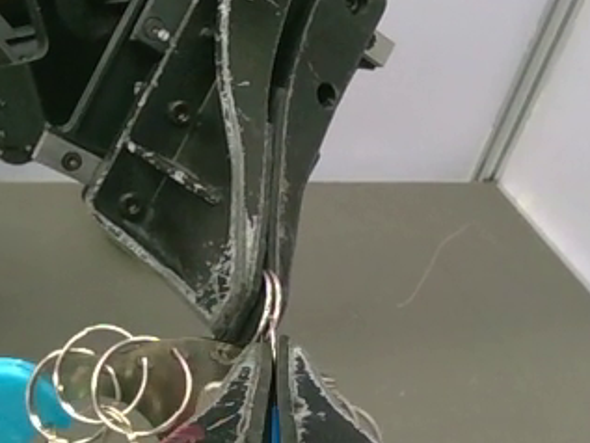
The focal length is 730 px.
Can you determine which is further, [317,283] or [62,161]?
[317,283]

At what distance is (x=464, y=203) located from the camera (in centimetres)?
99.7

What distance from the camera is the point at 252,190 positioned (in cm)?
16.9

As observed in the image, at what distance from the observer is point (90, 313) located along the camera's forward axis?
0.670 meters

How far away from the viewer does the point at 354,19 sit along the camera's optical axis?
0.217 metres

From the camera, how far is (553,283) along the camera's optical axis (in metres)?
0.892

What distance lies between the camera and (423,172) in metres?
1.074

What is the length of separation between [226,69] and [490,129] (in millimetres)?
934

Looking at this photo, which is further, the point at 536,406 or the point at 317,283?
the point at 317,283

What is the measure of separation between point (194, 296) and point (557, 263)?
847mm

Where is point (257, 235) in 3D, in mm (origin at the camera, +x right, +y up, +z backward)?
(-8, -3, -162)

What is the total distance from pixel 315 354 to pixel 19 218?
33.7 cm

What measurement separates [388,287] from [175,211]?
0.625 meters

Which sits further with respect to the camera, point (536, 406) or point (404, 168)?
point (404, 168)

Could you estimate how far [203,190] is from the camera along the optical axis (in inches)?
7.52

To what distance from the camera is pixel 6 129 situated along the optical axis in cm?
32.0

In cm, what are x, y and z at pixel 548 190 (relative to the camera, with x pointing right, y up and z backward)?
(34.8, 4.2, -100.4)
